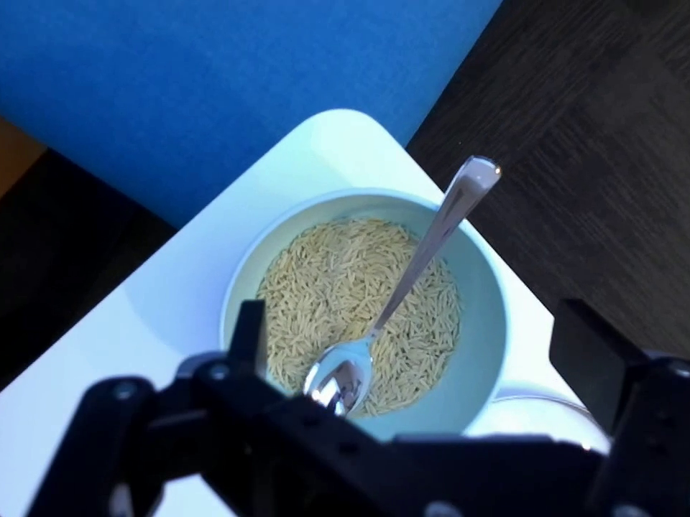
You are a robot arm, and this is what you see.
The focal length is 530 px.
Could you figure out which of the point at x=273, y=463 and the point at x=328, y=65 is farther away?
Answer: The point at x=328, y=65.
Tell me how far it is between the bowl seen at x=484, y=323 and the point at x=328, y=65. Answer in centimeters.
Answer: 31.9 centimeters.
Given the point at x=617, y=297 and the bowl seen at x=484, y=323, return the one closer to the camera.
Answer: The bowl seen at x=484, y=323.
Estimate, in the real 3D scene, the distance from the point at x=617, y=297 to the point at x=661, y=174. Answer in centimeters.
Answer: 24.6 centimeters.
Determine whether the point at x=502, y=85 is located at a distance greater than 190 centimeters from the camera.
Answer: No.
